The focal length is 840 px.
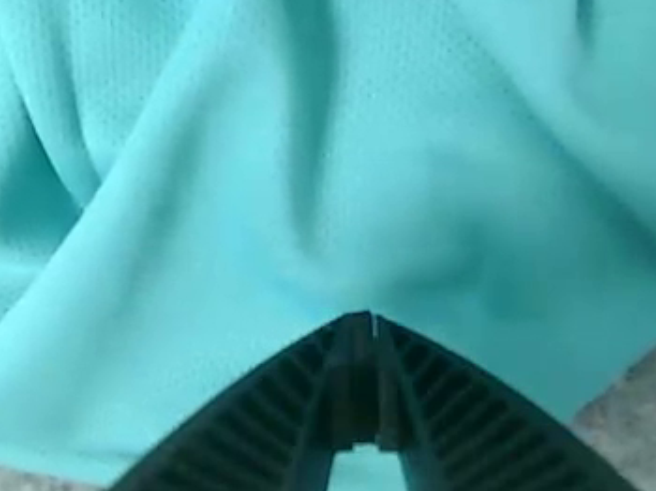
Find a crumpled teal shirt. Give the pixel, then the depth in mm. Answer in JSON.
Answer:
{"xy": [298, 79], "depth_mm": 110}

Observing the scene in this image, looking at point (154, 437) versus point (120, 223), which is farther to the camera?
point (154, 437)

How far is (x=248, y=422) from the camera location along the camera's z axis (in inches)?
4.18

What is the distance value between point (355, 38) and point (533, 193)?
0.104ft

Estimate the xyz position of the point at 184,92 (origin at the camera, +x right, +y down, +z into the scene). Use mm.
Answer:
(-18, -19, 109)

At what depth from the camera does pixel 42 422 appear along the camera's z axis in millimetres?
139

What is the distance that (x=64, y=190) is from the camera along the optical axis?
0.13 m

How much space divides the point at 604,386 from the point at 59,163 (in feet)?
0.28

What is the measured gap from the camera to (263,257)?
122mm

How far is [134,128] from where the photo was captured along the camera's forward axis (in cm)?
11.3

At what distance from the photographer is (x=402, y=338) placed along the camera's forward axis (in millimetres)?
124

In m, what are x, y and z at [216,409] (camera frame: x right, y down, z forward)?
(-0.014, 0.020, 0.108)

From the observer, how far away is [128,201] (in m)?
0.12

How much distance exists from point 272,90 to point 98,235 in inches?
1.26

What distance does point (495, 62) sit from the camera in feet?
0.35

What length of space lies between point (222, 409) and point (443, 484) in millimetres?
30

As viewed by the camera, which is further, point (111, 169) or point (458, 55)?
point (111, 169)

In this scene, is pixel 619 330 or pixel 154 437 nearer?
pixel 619 330
